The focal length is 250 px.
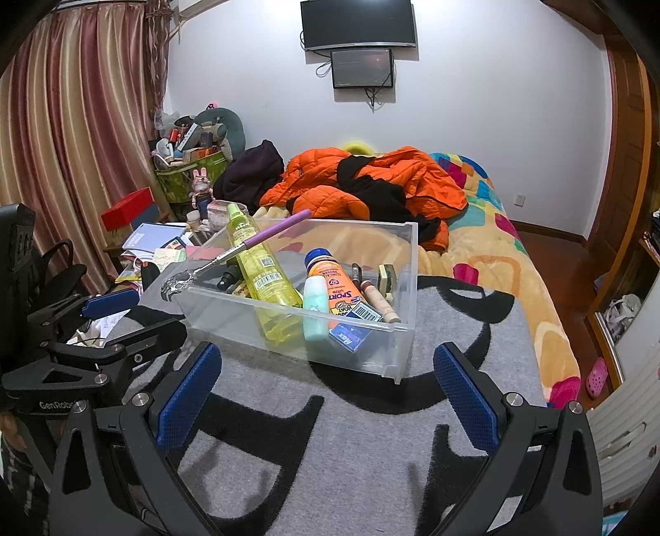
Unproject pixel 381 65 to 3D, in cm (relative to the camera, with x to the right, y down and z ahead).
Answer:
(35.1, -129.8, 116.9)

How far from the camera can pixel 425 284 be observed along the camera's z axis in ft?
0.952

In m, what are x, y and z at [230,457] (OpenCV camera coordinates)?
(-0.077, 0.151, 0.158)

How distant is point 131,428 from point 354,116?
6.080 feet

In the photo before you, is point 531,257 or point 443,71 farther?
point 531,257

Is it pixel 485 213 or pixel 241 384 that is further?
pixel 485 213

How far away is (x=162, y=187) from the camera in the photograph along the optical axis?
166.5 centimetres

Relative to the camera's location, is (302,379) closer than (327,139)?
Yes

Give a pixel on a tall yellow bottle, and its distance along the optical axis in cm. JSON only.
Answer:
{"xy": [258, 264], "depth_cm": 27.0}

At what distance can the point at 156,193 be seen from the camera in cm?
160.7

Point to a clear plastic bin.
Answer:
[396,354]

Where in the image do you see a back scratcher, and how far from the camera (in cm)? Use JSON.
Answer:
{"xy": [275, 230], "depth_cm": 28.9}

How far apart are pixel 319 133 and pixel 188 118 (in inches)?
43.44

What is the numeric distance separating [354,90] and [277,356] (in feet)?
5.735

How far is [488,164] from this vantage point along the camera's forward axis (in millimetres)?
1433

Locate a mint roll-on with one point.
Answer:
(315, 307)

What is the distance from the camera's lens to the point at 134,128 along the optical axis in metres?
1.272

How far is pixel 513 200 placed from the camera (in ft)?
4.985

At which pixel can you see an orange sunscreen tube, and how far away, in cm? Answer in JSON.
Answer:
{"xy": [330, 285], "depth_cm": 26.5}

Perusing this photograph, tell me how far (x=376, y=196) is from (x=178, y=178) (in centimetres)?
165.4

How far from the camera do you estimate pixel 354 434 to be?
0.566 feet

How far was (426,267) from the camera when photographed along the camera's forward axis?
0.504m
